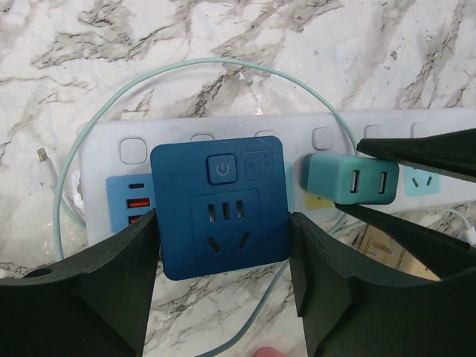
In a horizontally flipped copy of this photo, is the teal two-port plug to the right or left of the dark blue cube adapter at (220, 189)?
left
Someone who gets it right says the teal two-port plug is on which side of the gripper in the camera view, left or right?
right
